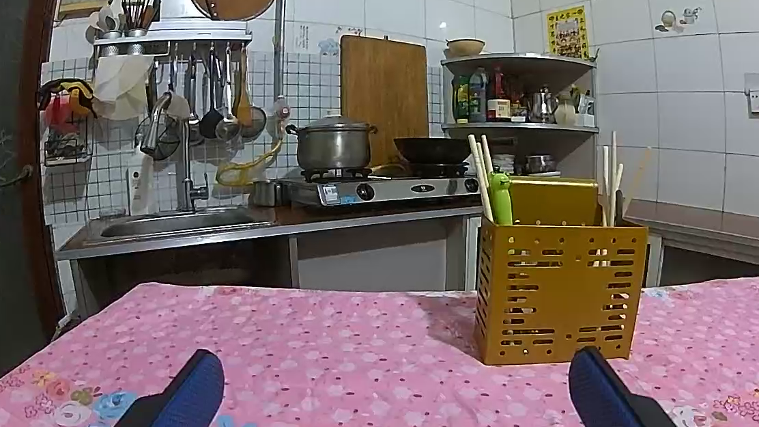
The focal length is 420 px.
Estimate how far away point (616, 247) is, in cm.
34.2
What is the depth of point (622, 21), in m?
1.58
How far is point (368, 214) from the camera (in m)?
1.20
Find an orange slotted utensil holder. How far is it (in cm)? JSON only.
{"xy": [560, 292], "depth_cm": 35.2}
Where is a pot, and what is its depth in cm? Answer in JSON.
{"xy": [334, 145], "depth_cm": 130.3}
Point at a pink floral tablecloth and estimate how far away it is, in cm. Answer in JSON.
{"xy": [326, 415], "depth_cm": 28.5}
